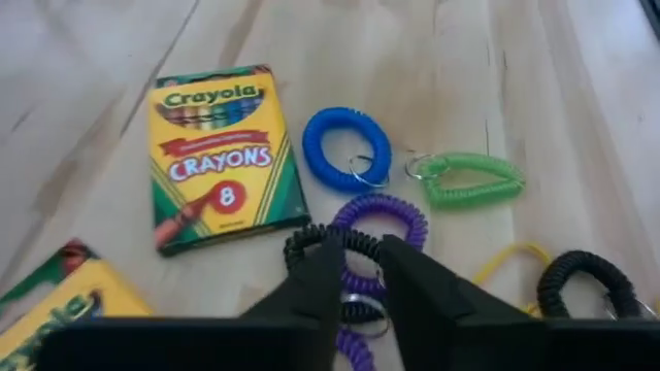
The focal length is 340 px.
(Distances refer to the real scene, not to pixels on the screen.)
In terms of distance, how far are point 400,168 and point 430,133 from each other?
0.034m

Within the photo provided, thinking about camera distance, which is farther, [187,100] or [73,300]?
[187,100]

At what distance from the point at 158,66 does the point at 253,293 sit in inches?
6.23

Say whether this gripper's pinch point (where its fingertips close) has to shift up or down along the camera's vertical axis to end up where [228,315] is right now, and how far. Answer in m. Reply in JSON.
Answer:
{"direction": "down", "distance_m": 0.038}

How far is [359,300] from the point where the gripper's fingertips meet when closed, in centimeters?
4.9

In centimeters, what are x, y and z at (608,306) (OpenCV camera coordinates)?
(13.2, 5.6, 15.8)

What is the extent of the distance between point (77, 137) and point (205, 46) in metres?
0.096

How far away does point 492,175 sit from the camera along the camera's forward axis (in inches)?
7.38

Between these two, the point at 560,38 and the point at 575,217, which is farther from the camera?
the point at 560,38

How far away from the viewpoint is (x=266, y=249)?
0.162 m

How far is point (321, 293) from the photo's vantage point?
0.067 metres

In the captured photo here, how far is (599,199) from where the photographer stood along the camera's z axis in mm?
192

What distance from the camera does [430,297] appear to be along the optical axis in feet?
0.222

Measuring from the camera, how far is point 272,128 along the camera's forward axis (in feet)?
0.600

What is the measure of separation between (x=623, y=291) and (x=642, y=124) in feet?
0.445

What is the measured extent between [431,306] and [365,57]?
0.661 feet

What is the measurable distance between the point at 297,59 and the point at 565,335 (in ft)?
0.728

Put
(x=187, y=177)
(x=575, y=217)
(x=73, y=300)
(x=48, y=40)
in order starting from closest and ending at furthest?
(x=73, y=300)
(x=187, y=177)
(x=575, y=217)
(x=48, y=40)

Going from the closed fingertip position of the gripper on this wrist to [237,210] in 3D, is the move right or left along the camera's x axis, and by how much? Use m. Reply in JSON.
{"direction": "left", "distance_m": 0.055}

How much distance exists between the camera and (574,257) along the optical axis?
16.4 cm

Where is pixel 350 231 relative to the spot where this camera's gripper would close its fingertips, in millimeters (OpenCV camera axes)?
(-2, 0, 45)

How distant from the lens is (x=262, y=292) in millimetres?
152

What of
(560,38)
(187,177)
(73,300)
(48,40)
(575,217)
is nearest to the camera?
(73,300)

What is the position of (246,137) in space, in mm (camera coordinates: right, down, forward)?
(-46, -28, 178)

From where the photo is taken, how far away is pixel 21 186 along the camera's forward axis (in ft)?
0.544

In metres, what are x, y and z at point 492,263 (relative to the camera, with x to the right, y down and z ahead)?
(0.080, 0.037, 0.167)
